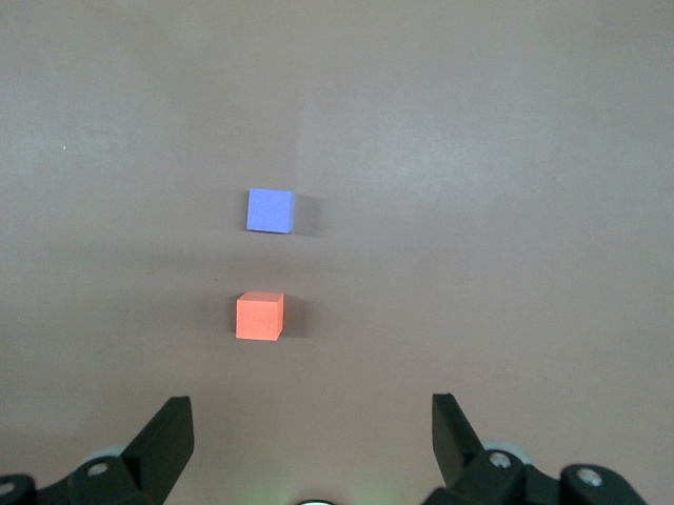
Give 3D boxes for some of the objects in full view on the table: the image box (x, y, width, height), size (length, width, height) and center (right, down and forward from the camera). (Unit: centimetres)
1. orange cube: [236, 291, 48, 50], [6.8, 6.7, 6.6], [-11.4, 9.4, 64.2] cm

